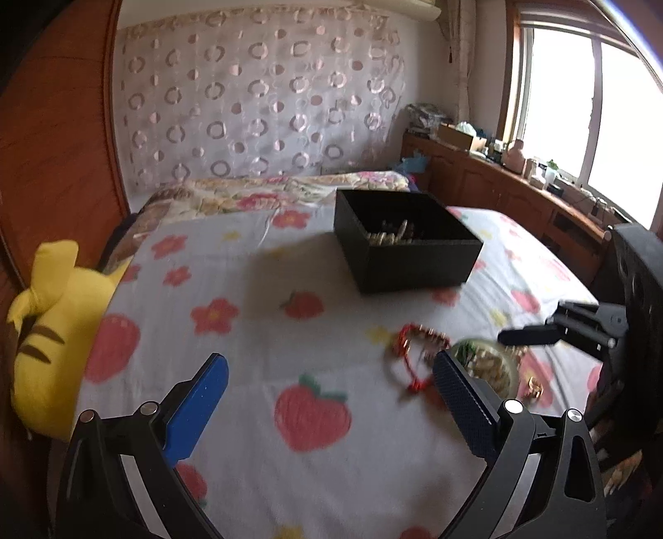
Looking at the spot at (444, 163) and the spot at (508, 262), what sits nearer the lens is the spot at (508, 262).
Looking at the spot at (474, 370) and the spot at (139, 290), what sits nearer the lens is the spot at (474, 370).
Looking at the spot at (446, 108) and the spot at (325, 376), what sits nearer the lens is the spot at (325, 376).
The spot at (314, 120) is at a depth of 67.1 inches.
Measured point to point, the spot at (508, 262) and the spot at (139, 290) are 18.5 inches apart.
